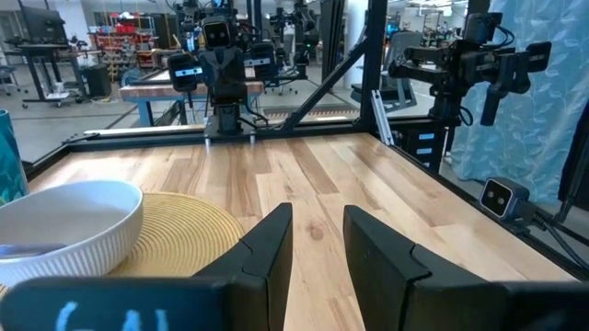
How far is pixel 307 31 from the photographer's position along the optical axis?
284.6cm

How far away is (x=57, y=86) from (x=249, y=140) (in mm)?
4537

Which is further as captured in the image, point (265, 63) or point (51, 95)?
point (51, 95)

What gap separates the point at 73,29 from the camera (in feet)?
12.50

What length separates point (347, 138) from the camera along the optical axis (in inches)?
28.80

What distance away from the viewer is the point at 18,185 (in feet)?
1.28

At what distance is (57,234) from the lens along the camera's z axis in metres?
0.35

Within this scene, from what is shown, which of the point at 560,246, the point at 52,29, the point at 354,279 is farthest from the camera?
the point at 52,29

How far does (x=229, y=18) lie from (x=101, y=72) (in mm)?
4107

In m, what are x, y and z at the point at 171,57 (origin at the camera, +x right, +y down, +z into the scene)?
(-0.220, -0.196, 0.521)

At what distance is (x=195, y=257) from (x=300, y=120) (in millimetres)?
497

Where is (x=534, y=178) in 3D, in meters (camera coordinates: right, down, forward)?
(1.367, 0.058, 1.696)

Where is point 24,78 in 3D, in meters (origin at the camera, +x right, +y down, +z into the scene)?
(-3.643, -1.208, 3.947)

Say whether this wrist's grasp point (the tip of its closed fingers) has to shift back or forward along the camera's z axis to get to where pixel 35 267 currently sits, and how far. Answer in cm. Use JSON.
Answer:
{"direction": "forward", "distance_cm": 12.9}

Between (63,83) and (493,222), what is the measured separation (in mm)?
5081

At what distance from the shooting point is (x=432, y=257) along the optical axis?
0.223ft

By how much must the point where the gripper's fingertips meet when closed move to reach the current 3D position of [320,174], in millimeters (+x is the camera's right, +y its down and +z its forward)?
(34, -9, 438)

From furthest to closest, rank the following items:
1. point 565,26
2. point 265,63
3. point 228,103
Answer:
point 565,26 → point 228,103 → point 265,63

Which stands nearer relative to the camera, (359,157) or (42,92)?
(359,157)

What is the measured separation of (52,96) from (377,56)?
4.65m

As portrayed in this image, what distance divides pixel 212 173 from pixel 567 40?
1798mm

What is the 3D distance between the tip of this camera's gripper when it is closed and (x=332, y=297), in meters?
0.22

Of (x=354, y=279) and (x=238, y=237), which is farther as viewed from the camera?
(x=238, y=237)

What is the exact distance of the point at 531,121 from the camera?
1627mm

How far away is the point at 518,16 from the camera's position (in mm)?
1520

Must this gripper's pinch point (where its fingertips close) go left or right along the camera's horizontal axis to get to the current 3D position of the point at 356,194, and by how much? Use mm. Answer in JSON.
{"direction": "right", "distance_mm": 86}

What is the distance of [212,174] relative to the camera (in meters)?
0.56
